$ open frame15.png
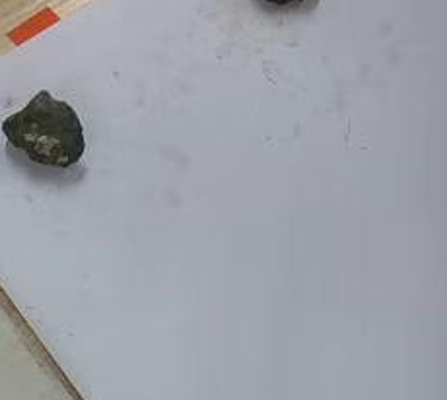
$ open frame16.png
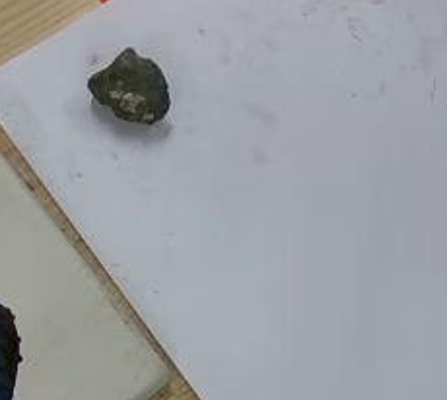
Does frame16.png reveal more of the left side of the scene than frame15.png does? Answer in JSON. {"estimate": "yes"}
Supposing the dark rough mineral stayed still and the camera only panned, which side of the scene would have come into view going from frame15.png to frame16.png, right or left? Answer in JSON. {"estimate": "left"}
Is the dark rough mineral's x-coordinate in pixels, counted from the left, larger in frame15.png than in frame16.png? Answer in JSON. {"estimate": "no"}
